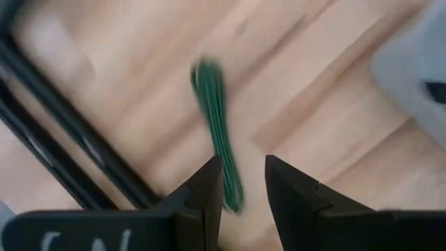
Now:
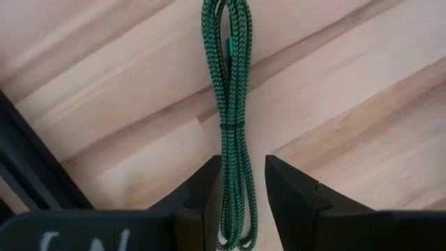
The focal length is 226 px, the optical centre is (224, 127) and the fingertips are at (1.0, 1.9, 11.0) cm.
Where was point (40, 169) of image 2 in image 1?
[123, 170]
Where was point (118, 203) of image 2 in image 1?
[168, 187]
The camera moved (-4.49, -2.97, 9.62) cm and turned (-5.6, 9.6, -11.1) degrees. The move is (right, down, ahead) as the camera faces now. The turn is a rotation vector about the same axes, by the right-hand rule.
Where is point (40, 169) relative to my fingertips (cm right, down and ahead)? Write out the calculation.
Same point in image 1: (123, 170)
Lens distortion: small
With the camera's turn undone = (123, 170) rotated by (5.6, -9.6, 11.1) degrees = (70, 125)
Shift in y = 125 - 169 = -44 px
Pixels from centre = 125 - 127 = -2 px
Depth = (focal length · move down - pixels from centre · move ahead) / shift = (226 · (-2.97) - (-2) · 9.62) / (-44) = (-671.22 - (-19.24)) / (-44) = -651.98 / (-44) = 14.8 cm
Right of the camera ≈ -12.3 cm
Down from the camera ≈ 2.8 cm
Offset = (right, down, depth) - fingertips = (-12.3, 2.8, 14.8) - (1.0, 1.9, 11.0) = (-13.3, 0.9, 3.8) cm
Between the fingers? no
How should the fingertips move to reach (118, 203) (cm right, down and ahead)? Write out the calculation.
Same point in image 1: (168, 187)
Lens distortion: small
With the camera's turn undone = (168, 187) rotated by (5.6, -9.6, 11.1) degrees = (118, 151)
Shift in y = 151 - 203 = -52 px
Pixels from centre = 151 - 127 = 24 px
Depth = (focal length · move down - pixels from centre · move ahead) / shift = (226 · (-2.97) - 24 · 9.62) / (-52) = (-671.22 - 230.88) / (-52) = -902.1 / (-52) = 17.3 cm
Right of the camera = (x - centre x) · depth / focal length = (118 - 224) · 17.3 / 226 = -8.1 cm
Down from the camera = (y - centre y) · depth / focal length = (203 - 127) · 17.3 / 226 = 5.8 cm
Offset = (right, down, depth) - fingertips = (-8.1, 5.8, 17.3) - (1.0, 1.9, 11.0) = (-9.1, 3.9, 6.3) cm
Between the fingers? no
